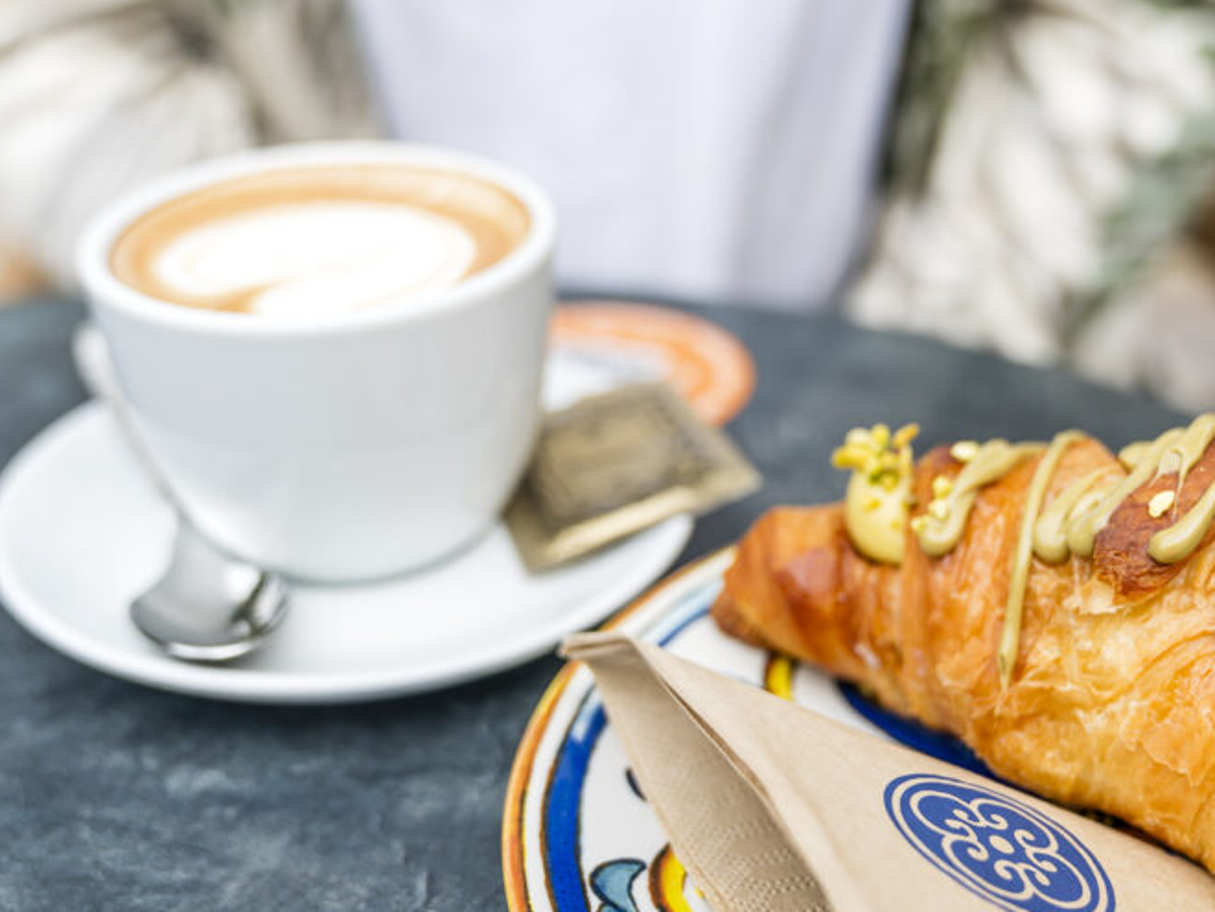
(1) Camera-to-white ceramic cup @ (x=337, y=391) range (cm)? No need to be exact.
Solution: ~41 cm
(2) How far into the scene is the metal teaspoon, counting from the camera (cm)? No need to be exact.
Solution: ~43 cm
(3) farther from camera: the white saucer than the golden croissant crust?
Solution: Yes
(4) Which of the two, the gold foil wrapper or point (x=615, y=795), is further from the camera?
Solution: The gold foil wrapper
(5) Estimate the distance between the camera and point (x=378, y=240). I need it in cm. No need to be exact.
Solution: ~44 cm
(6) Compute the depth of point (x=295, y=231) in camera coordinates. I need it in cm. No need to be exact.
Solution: ~45 cm
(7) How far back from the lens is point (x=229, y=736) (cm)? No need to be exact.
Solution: ~40 cm
